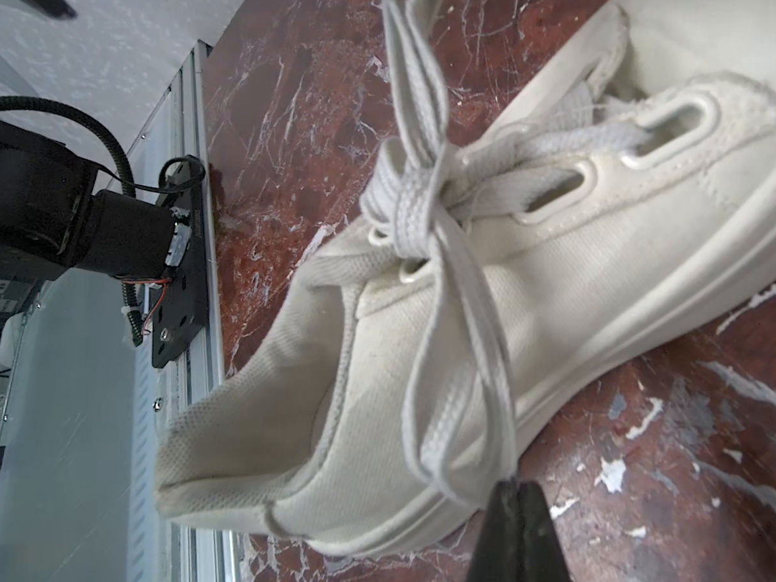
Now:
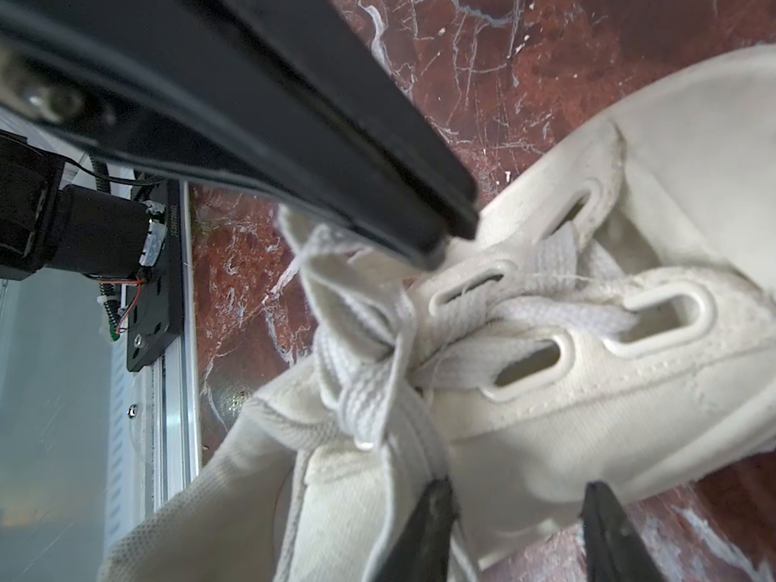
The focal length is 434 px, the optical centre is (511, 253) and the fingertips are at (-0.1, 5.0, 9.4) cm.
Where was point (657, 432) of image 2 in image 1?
[677, 231]
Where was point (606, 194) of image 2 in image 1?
[614, 53]
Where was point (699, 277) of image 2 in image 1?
[702, 84]
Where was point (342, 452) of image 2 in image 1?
[389, 287]
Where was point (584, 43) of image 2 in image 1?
out of view
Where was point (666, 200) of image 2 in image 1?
[666, 45]
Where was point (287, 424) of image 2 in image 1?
[338, 259]
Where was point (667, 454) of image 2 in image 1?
[688, 254]
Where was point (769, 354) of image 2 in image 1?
[771, 140]
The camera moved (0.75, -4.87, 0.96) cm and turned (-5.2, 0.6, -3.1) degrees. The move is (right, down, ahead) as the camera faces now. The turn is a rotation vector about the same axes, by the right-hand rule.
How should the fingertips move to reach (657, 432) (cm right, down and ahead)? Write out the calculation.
In image 1: (677, 231)
Lens distortion: small
Without the rotation = (677, 231) rotated by (5.2, -0.6, 3.1) degrees = (675, 200)
Disparity in y = 200 - 432 = -232 px
Pixels from centre = 200 - 253 = -53 px
Depth = (focal length × move down - pixels from centre × move ahead) / disparity = (434 × (-4.87) - (-53) × 0.96) / (-232) = (-2113.58 - (-50.88)) / (-232) = -2062.7 / (-232) = 8.9 cm
Right of the camera ≈ 3.0 cm
Down from the camera ≈ 3.4 cm
Offset = (right, down, depth) - fingertips = (3.0, 3.4, 8.9) - (-0.1, 5.0, 9.4) = (3.1, -1.6, -0.5) cm
Between the fingers? maybe
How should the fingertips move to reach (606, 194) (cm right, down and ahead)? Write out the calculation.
In image 1: (614, 53)
Lens distortion: small
Without the rotation = (614, 53) rotated by (5.2, -0.6, 3.1) degrees = (626, 10)
Disparity in y = 10 - 194 = -184 px
Pixels from centre = 10 - 253 = -243 px
Depth = (focal length × move down - pixels from centre × move ahead) / disparity = (434 × (-4.87) - (-243) × 0.96) / (-184) = (-2113.58 - (-233.28)) / (-184) = -1880.3 / (-184) = 10.2 cm
Right of the camera = (x - centre x) × depth / focal length = (606 - 511) × 10.2 / 434 = 2.2 cm
Down from the camera = (y - centre y) × depth / focal length = (194 - 253) × 10.2 / 434 = -1.4 cm
Offset = (right, down, depth) - fingertips = (2.2, -1.4, 10.2) - (-0.1, 5.0, 9.4) = (2.3, -6.4, 0.8) cm
Between the fingers? no
